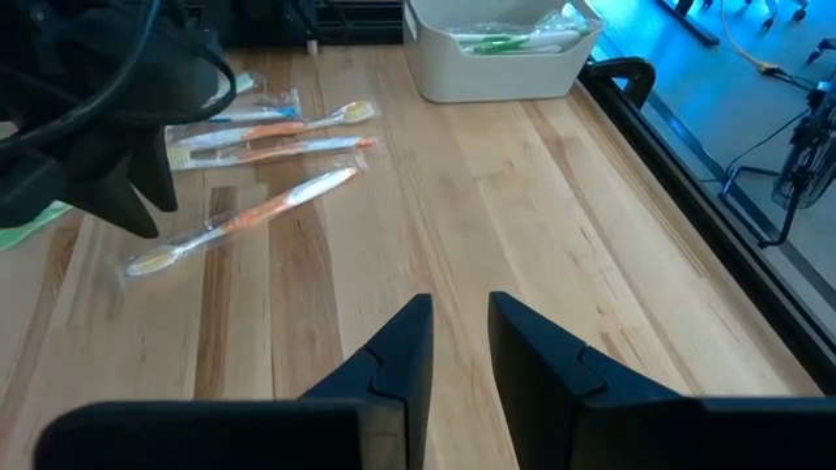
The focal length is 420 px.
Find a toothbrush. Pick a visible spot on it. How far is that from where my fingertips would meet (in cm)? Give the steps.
Where the fingertips would meet: pixel (467, 306), depth ~ 10.9 cm
Toothbrush: pixel (358, 111), depth ~ 41.8 cm
Ahead = object depth - fingertip depth = 41.8 - 10.9 = 30.9 cm
Right of the fingertips ~ -7.8 cm
Down from the fingertips ~ -14.0 cm
Total distance = sqrt(ahead**2 + right**2 + down**2) = sqrt(30.9**2 + (-7.8)**2 + (-14.0)**2) = 34.8 cm
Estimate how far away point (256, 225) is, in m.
0.327
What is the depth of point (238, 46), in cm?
46.7
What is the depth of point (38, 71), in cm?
19.6
